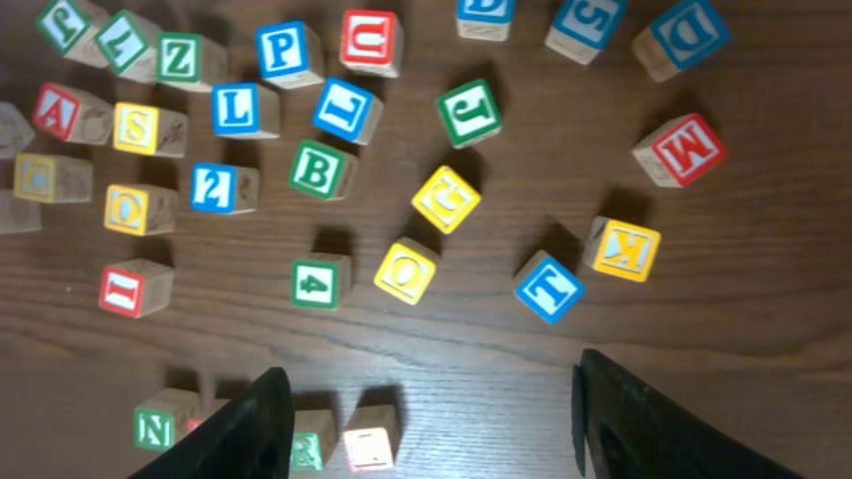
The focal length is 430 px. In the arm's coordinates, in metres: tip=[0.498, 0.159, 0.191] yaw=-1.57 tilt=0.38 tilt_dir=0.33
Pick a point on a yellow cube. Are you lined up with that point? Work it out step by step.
Yellow cube: pixel (445, 201)
Where the gripper would land: (461, 270)
Error right in the picture ≈ -0.008 m
Error up in the picture ≈ 0.046 m
Picture right, in the arm's axes = (cos(yaw), sin(yaw)) = (cos(-1.57), sin(-1.57)) = (0.001, -1.000)
Picture up, in the arm's axes = (-sin(yaw), cos(yaw)) = (1.000, 0.001)
Move = error right · picture right + error up · picture up = -0.008 · (0.001, -1.000) + 0.046 · (1.000, 0.001) = (0.046, 0.008) m
Goal = tip + move = (0.498, 0.159) + (0.046, 0.008) = (0.544, 0.167) m
Length of the move = √(0.046² + 0.008²) = 0.047 m
Lined up (within 0.02 m)? 0.047 ≥ 0.02, so no
